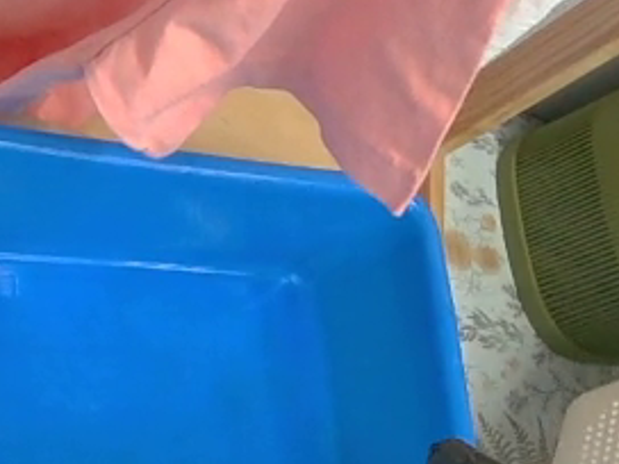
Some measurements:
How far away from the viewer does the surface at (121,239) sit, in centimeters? 60.7
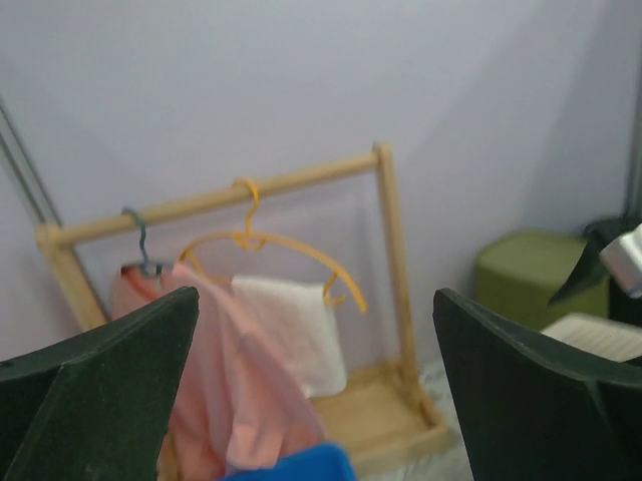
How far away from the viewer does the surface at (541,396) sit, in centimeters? 7.8
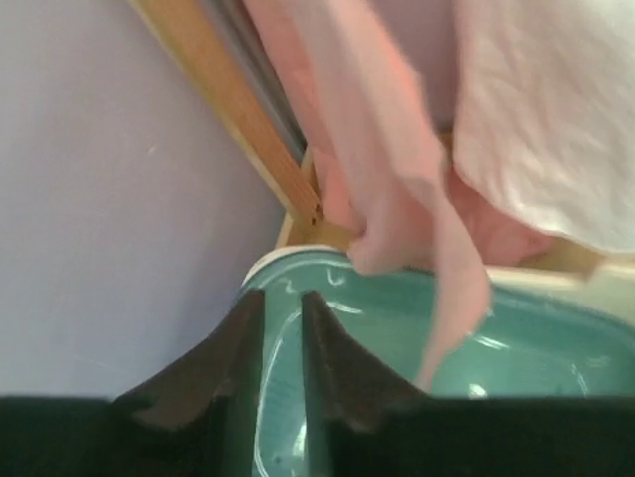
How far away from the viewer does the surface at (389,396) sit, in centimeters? 7.8
